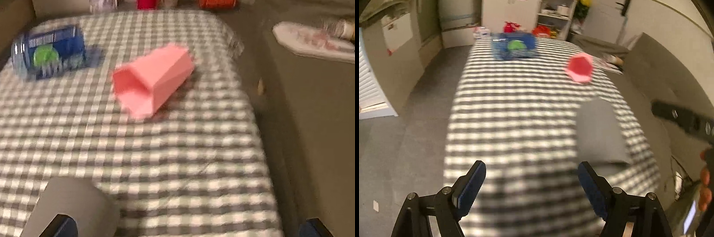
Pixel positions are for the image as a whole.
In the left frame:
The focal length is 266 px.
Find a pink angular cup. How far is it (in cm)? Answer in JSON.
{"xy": [153, 81], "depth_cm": 27.4}
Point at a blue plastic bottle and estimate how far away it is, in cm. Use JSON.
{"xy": [49, 52], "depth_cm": 32.4}
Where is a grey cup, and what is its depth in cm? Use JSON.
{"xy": [92, 224], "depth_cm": 17.7}
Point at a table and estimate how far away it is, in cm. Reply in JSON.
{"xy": [189, 179], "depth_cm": 26.3}
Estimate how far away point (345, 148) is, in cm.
55.4
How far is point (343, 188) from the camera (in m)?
0.491
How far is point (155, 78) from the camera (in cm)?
27.9
